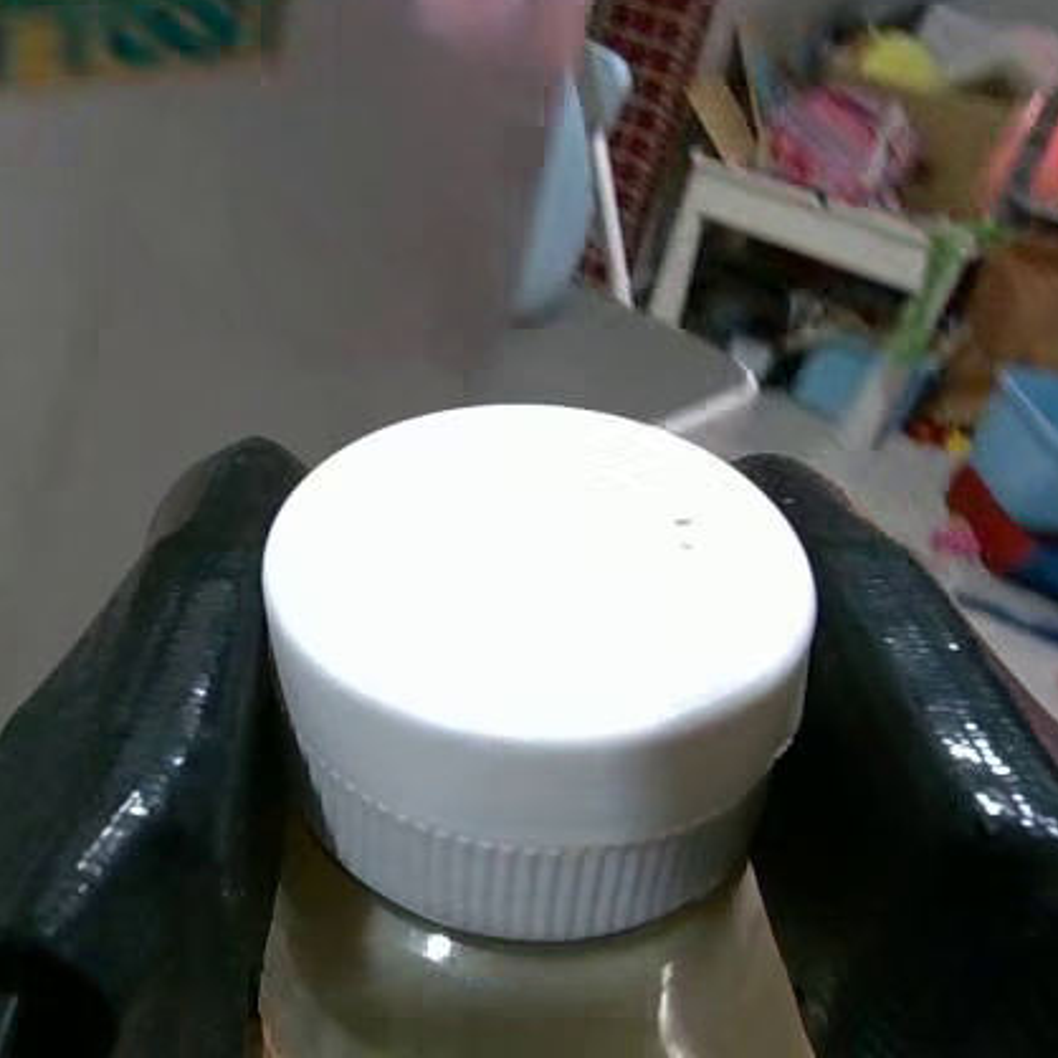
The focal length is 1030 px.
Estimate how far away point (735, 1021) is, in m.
0.069
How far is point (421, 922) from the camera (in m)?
0.065
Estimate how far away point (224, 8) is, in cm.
32.9
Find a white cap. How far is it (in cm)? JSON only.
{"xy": [542, 616], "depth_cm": 6.1}
